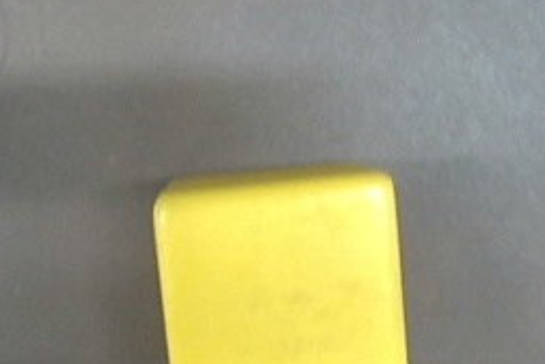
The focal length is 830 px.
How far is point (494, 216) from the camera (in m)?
0.206
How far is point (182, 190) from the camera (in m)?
0.173
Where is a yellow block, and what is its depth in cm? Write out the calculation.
Location: (279, 260)
Endpoints: (165, 305), (401, 284)
Span in pixels = sqrt((401 - 165)^2 + (305 - 284)^2) = 237 px
Real span: about 4.7 cm
Distance = focal length * real span / span in pixels = 830 * 4.7 / 237 = 16.5 cm
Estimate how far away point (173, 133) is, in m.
0.210
